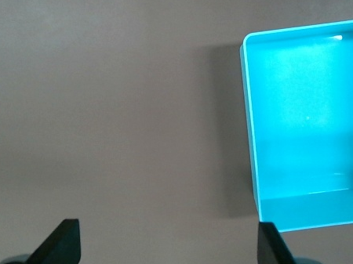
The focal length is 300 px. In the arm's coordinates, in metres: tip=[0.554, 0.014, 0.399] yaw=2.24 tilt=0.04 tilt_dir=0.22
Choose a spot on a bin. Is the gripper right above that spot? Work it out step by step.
Bin: at (326, 213)
Where the gripper would land: (187, 115)
Gap right in the image ≈ 0.238 m
Gap up in the image ≈ -0.164 m
Image right, in the arm's axes = (cos(yaw), sin(yaw)) = (cos(2.24), sin(2.24)) = (-0.620, 0.784)
Image up, in the arm's axes = (-sin(yaw), cos(yaw)) = (-0.784, -0.620)
Move = gap right × image right + gap up × image up = 0.238 × (-0.620, 0.784) + (-0.164) × (-0.784, -0.620) = (-0.019, 0.288) m
New position = tip + move = (0.554, 0.014) + (-0.019, 0.288) = (0.535, 0.302) m
Distance to move = √((-0.019)² + 0.288²) = 0.289 m
Lined up (within 0.02 m)? 0.289 ≥ 0.02, so no
